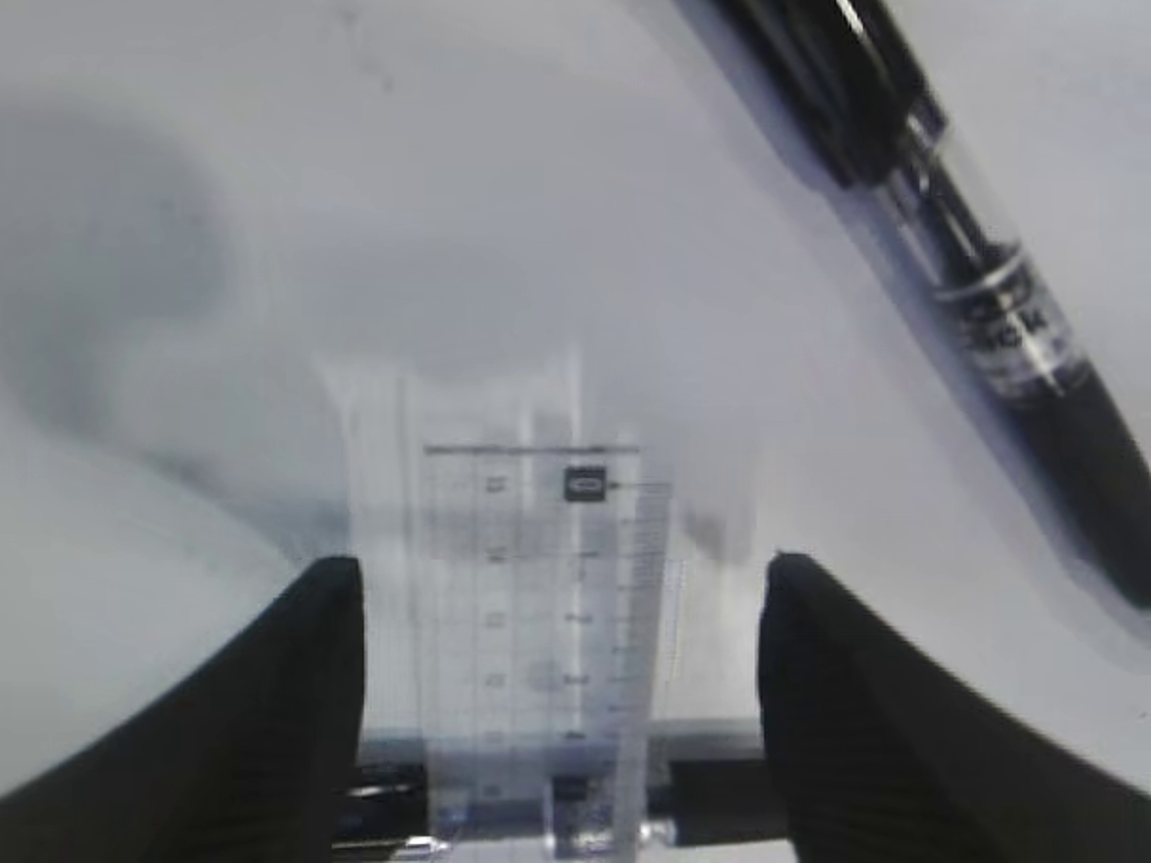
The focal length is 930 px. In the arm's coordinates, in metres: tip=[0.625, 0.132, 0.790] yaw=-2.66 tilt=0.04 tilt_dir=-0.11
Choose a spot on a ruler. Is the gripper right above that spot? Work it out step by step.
Ruler: pixel (545, 598)
Where the gripper would land: (565, 563)
Gap right in the picture ≈ -0.003 m
Gap up in the picture ≈ -0.005 m
Picture right, in the arm's axes = (cos(yaw), sin(yaw)) = (cos(-2.66), sin(-2.66)) = (-0.886, -0.463)
Picture up, in the arm's axes = (-sin(yaw), cos(yaw)) = (0.463, -0.886)
Move = gap right × picture right + gap up × picture up = -0.003 × (-0.886, -0.463) + (-0.005) × (0.463, -0.886) = (0.000, 0.006) m
Goal = tip + move = (0.625, 0.132) + (0.000, 0.006) = (0.625, 0.138) m
Distance to move = √(0.000² + 0.006²) = 0.006 m
Lined up (within 0.02 m)? 0.006 < 0.02, so yes
